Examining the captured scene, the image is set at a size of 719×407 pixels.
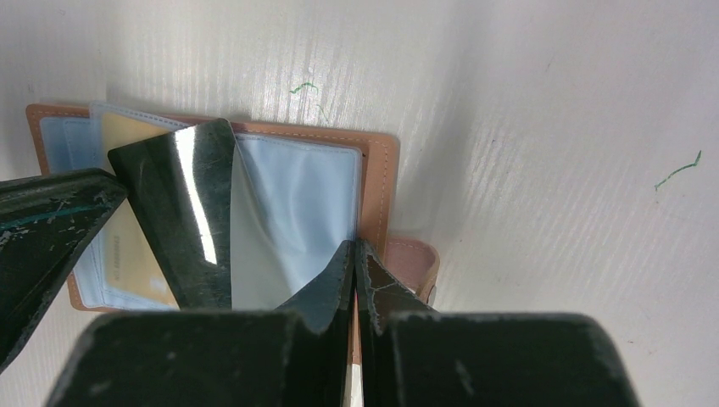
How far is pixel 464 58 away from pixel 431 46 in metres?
0.012

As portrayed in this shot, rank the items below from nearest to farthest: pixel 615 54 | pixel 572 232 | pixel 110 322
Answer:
pixel 110 322, pixel 615 54, pixel 572 232

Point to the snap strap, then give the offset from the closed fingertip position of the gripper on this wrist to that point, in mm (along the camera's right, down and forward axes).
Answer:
[415, 264], offset (26, 8, 2)

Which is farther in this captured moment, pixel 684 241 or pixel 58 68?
pixel 58 68

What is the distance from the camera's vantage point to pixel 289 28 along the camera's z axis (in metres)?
0.131

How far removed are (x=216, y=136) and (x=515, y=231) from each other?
4.69 inches

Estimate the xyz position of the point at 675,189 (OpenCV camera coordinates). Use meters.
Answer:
(0.110, -0.005, 0.126)

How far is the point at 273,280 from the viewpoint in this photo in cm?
15.5

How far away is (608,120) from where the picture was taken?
12.2 cm

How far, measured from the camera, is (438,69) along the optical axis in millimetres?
126

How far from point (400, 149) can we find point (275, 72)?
55 millimetres

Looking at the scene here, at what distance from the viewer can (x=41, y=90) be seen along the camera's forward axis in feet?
0.515

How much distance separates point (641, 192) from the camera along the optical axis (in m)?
0.128

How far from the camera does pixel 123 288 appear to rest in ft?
0.564

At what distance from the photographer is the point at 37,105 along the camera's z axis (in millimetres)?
156

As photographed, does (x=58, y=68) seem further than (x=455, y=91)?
Yes

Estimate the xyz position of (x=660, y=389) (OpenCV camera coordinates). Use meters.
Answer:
(0.127, 0.078, 0.153)

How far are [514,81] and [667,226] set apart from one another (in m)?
0.077

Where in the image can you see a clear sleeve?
(289, 216)
